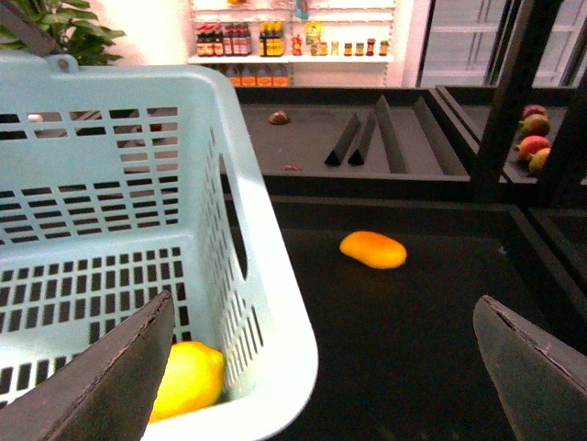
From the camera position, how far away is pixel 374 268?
0.68 m

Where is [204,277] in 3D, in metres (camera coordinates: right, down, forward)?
(-0.090, 0.053, 0.371)

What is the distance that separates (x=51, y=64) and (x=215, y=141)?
0.14m

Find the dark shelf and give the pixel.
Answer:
(414, 359)

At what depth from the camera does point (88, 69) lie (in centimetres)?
29.6

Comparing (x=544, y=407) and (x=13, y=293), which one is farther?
(x=13, y=293)

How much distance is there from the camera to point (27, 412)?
0.06 metres

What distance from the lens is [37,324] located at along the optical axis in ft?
1.14

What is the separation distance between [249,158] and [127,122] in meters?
0.14

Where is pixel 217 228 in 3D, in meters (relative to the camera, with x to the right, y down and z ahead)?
(-0.063, 0.003, 0.304)

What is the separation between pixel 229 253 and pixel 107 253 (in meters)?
0.20

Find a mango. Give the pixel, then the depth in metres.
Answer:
(373, 250), 0.667 metres

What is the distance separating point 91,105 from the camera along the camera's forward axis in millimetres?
302

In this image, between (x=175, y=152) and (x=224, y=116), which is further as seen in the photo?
(x=175, y=152)

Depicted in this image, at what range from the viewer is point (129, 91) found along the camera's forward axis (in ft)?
0.99

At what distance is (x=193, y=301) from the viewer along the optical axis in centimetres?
36.6

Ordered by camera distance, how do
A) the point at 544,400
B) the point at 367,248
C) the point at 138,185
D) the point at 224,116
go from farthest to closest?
the point at 367,248 > the point at 138,185 > the point at 224,116 > the point at 544,400

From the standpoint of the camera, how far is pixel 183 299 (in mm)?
372

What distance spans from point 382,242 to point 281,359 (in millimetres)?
546
